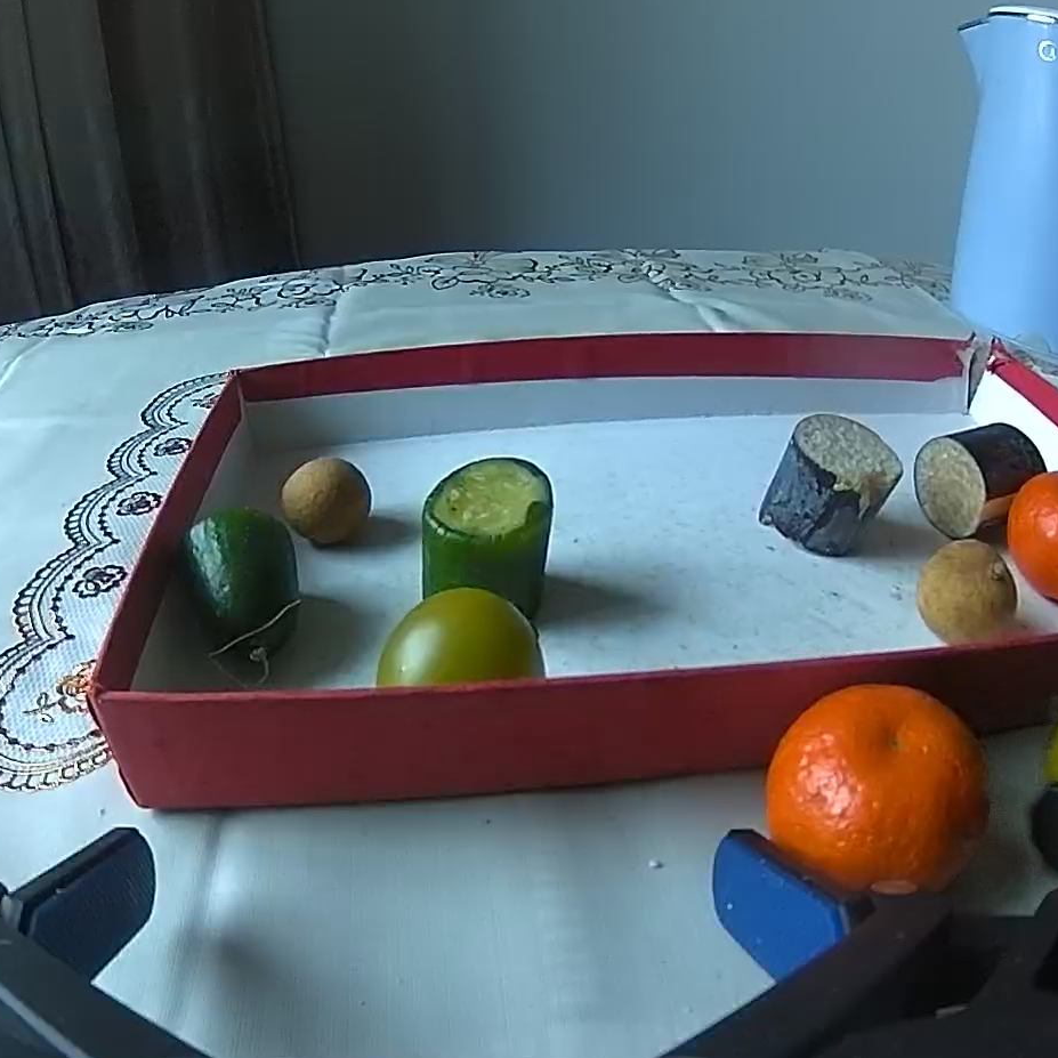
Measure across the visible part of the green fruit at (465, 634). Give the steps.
Actual size: about 3.0 cm
Edge pixels: (385, 640), (533, 630)
Size in pixels = sqrt((533 - 385)^2 + (640 - 630)^2) = 148 px
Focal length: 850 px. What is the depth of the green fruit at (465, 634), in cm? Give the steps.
Depth = focal length * actual size / size in pixels = 850 * 3.0 / 148 = 17.2 cm
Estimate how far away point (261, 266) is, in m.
1.25
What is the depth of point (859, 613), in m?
0.21
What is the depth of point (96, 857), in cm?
12.0
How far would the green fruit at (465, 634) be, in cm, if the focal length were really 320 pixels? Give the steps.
Depth = focal length * actual size / size in pixels = 320 * 3.0 / 148 = 6.5 cm
